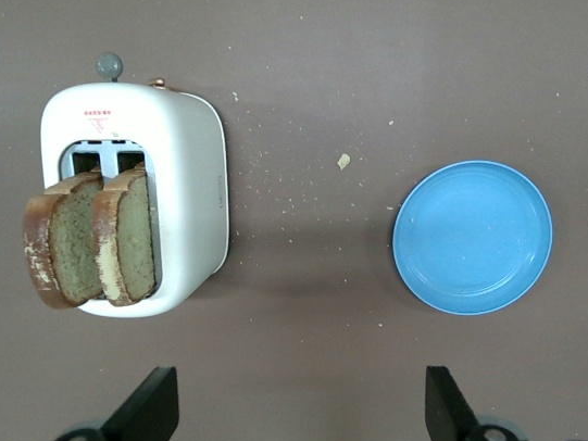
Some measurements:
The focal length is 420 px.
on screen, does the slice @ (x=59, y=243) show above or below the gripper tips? above
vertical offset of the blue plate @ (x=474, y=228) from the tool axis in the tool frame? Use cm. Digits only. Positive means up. 1.4
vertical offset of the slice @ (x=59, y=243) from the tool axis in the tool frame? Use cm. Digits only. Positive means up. 2.6
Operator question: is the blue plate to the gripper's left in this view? no
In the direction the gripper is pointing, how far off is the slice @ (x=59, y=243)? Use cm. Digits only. 16.5
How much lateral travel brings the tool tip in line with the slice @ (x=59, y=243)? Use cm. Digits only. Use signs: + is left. 20.2
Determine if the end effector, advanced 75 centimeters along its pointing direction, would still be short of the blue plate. no
